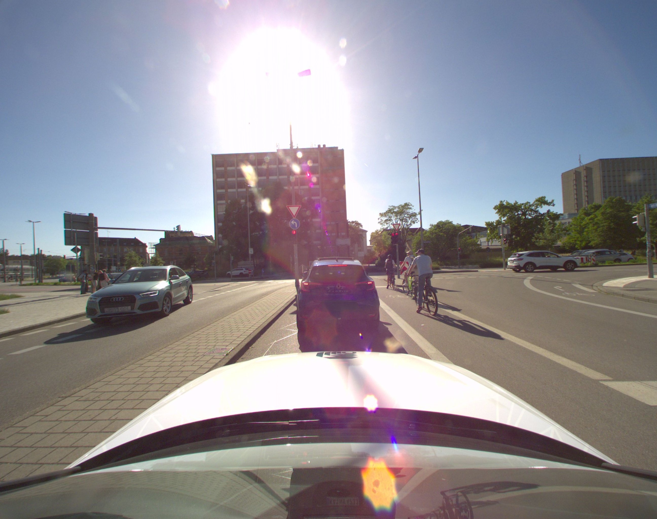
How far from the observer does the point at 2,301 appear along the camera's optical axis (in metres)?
16.1

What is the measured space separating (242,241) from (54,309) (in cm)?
3992

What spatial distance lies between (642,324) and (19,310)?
22387 millimetres

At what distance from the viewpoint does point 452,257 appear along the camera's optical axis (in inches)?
2175

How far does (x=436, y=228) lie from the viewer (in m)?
45.0

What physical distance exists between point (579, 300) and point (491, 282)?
5480 millimetres

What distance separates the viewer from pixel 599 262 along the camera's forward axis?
22.9 m

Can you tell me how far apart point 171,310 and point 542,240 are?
4680 centimetres

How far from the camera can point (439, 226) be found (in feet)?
147

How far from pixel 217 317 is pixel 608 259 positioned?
34.6 metres

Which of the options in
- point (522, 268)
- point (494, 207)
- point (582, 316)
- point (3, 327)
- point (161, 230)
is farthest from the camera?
point (494, 207)

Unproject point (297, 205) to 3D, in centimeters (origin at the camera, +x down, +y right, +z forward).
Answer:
(-299, -202, 1414)

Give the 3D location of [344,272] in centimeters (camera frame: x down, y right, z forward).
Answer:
(29, 24, 511)

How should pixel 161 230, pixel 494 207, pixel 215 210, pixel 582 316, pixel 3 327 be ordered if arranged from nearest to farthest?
pixel 582 316
pixel 3 327
pixel 161 230
pixel 494 207
pixel 215 210

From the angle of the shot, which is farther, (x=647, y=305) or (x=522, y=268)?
(x=522, y=268)

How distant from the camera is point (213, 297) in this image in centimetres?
1211

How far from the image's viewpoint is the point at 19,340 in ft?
19.0

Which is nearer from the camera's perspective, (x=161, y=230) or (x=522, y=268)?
(x=522, y=268)

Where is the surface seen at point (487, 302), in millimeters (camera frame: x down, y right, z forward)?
(1475, 5177, 8230)

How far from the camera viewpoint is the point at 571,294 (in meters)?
9.45

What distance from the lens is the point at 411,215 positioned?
217ft

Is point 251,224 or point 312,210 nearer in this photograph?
point 251,224

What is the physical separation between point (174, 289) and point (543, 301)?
12191mm
